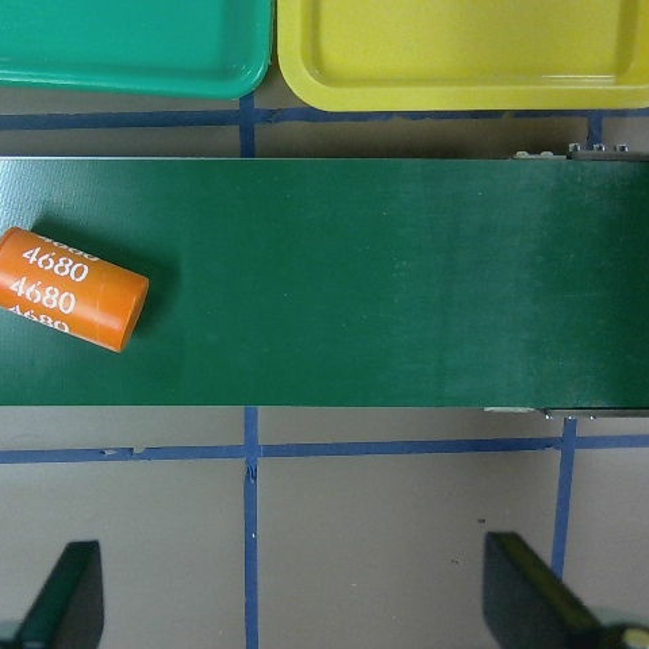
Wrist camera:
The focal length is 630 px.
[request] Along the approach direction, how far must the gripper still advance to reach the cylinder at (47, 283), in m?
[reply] About 0.193 metres
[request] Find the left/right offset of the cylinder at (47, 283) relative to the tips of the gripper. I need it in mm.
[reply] Left 119 millimetres
